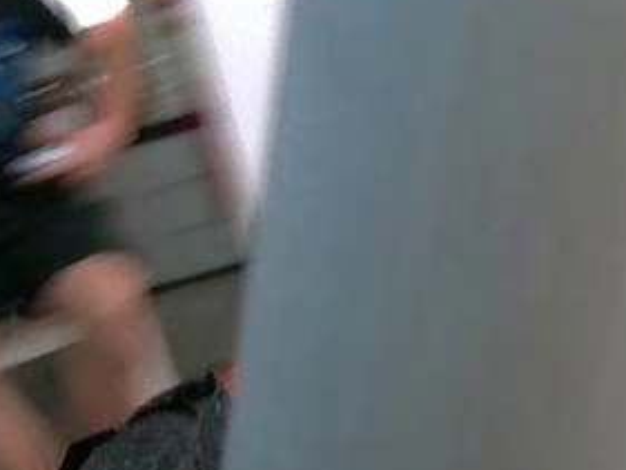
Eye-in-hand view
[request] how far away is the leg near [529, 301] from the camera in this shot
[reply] 0.050 m, roughly.
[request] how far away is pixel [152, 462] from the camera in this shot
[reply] 0.076 m, roughly.
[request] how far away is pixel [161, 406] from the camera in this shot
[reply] 0.097 m, roughly.
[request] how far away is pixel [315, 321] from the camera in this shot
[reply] 0.055 m, roughly.
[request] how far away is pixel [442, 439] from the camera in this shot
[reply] 0.052 m, roughly.
